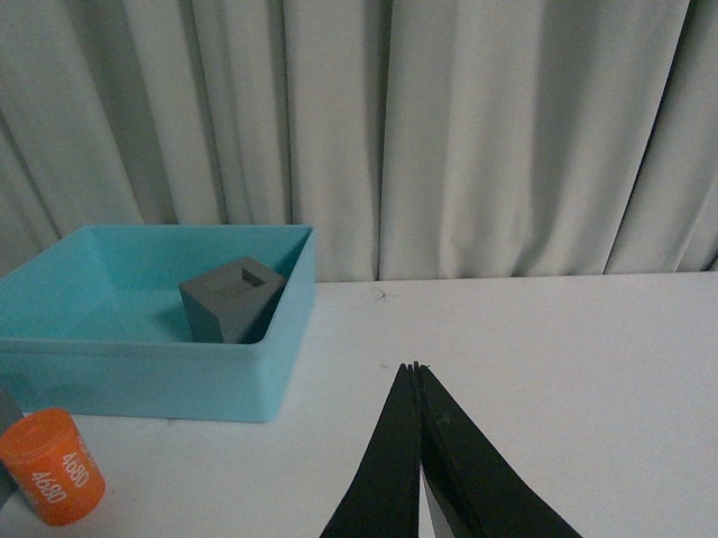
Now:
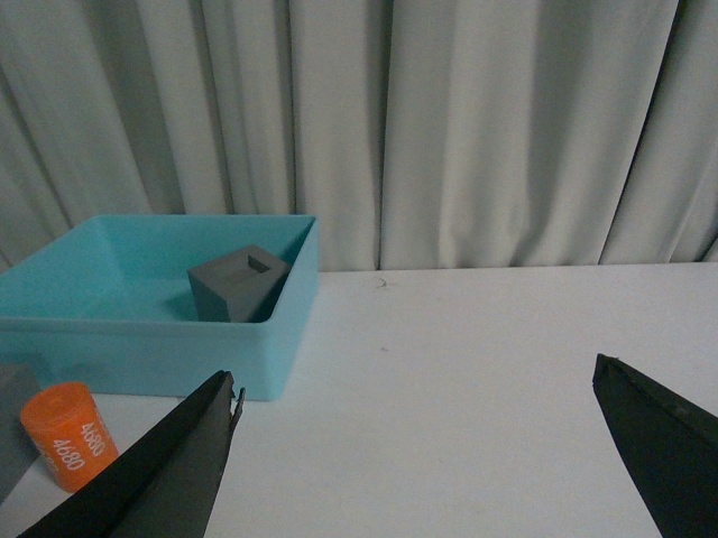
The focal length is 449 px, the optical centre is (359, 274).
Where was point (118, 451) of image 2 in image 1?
[104, 479]
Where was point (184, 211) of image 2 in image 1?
[176, 220]
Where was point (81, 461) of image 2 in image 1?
[62, 493]
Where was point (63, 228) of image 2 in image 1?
[51, 238]
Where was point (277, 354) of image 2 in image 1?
[272, 375]
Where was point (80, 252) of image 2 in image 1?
[67, 264]
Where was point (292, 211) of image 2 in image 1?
[287, 219]
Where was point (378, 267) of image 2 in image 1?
[377, 277]
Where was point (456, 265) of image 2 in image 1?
[457, 275]
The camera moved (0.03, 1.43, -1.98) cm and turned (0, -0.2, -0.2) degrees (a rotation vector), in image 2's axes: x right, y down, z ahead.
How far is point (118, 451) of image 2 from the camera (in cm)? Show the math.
Match in image 1: (104, 479)
Lens distortion: small
Without the rotation = (104, 479) rotated by (0, 0.2, 0.2) degrees = (105, 478)
Parallax in y = 478 − 451 = 27 px
Pixels from centre = 478 − 274 = 204 px
Depth = (focal length × move down − pixels from centre × move ahead) ÷ parallax = (449 × 1.43 − 204 × (-1.98)) ÷ 27 = (642.07 − (-403.92)) ÷ 27 = 1045.99 ÷ 27 = 38.7 cm
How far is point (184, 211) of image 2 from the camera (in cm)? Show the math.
Match in image 1: (176, 220)
Lens distortion: small
Without the rotation = (176, 220) rotated by (0, 0.2, 0.2) degrees = (178, 219)
Parallax in y = 219 − 211 = 8 px, too small to triangulate
Depth by eye ≈ 61.9 cm
